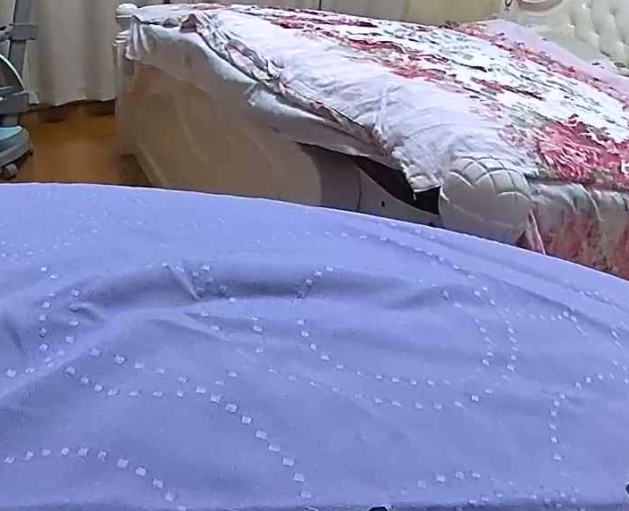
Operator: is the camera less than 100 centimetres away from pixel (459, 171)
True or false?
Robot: True.
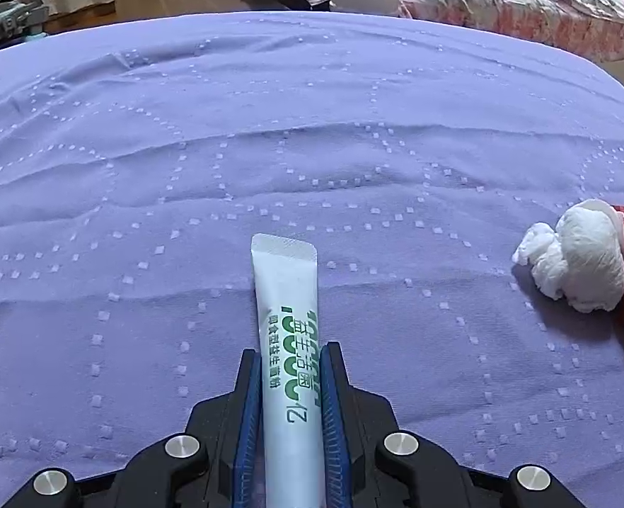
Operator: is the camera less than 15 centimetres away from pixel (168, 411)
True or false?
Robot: True.
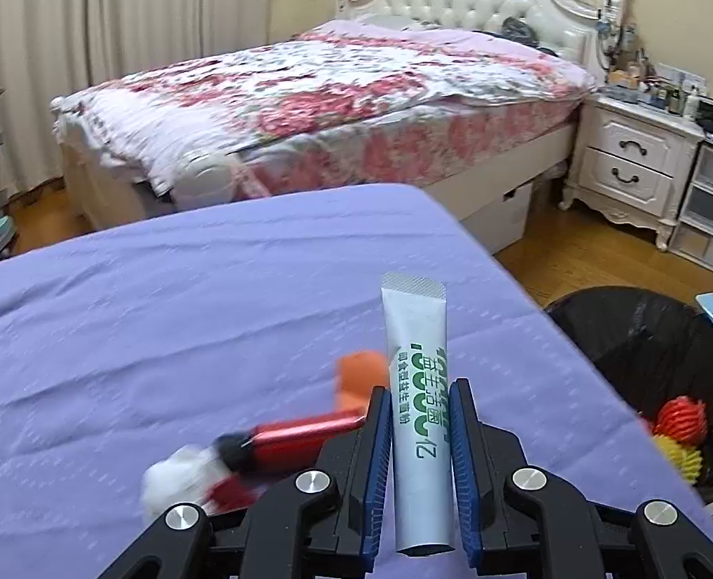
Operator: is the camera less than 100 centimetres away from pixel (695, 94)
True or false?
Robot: False.
